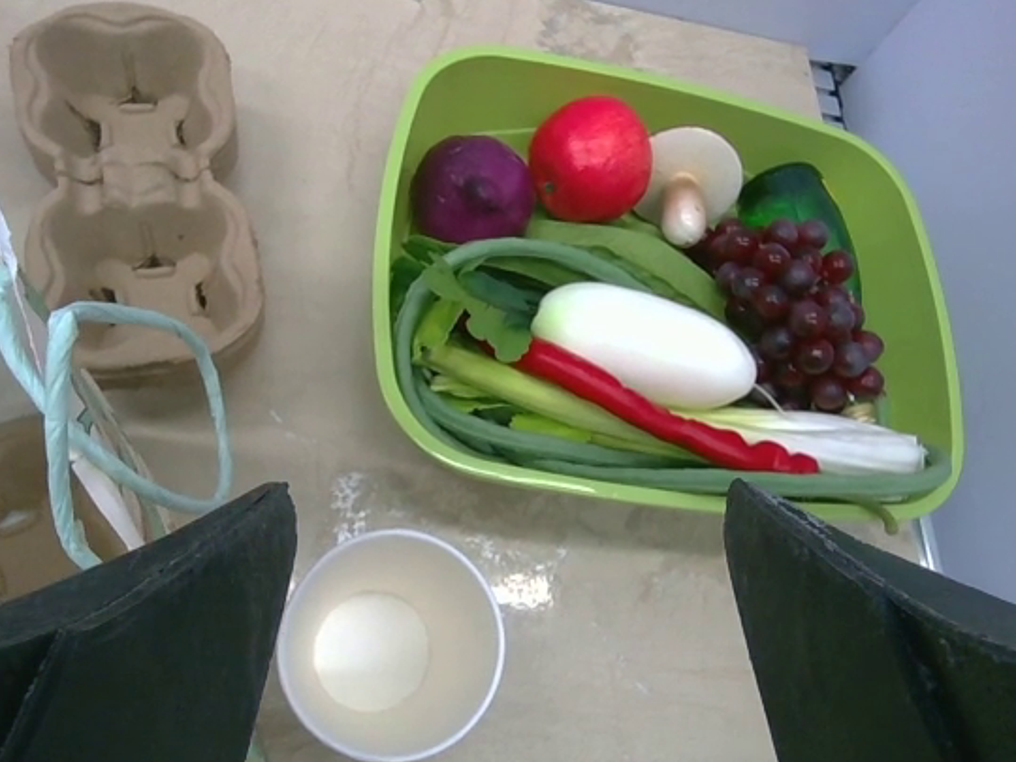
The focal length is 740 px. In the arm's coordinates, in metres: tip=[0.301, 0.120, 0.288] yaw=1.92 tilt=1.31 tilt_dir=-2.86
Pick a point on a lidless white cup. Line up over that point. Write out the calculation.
Lidless white cup: at (390, 653)
Going straight down, the gripper lands at: (394, 647)
Offset right in the picture ≈ -0.002 m
Offset up in the picture ≈ -0.003 m
Picture right, in the arm's axes = (cos(yaw), sin(yaw)) = (cos(1.92), sin(1.92)) = (-0.342, 0.940)
Picture up, in the arm's axes = (-sin(yaw), cos(yaw)) = (-0.940, -0.342)
Move = offset right × picture right + offset up × picture up = -0.002 × (-0.342, 0.940) + (-0.003) × (-0.940, -0.342) = (0.004, -0.001) m
New position = tip + move = (0.301, 0.120) + (0.004, -0.001) = (0.305, 0.119) m
Distance to move = √(0.004² + (-0.001)²) = 0.004 m
Lined up to begin with (within 0.02 m)? 0.004 < 0.02, so yes
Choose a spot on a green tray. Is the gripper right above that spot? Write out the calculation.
Green tray: at (476, 89)
Going straight down, the gripper lands at: (394, 647)
Offset right in the picture ≈ 0.022 m
Offset up in the picture ≈ 0.327 m
Picture right, in the arm's axes = (cos(yaw), sin(yaw)) = (cos(1.92), sin(1.92)) = (-0.342, 0.940)
Picture up, in the arm's axes = (-sin(yaw), cos(yaw)) = (-0.940, -0.342)
Move = offset right × picture right + offset up × picture up = 0.022 × (-0.342, 0.940) + 0.327 × (-0.940, -0.342) = (-0.315, -0.091) m
New position = tip + move = (0.301, 0.120) + (-0.315, -0.091) = (-0.014, 0.029) m
Distance to move = √((-0.315)² + (-0.091)²) = 0.328 m
Lined up (within 0.02 m)? 0.328 ≥ 0.02, so no
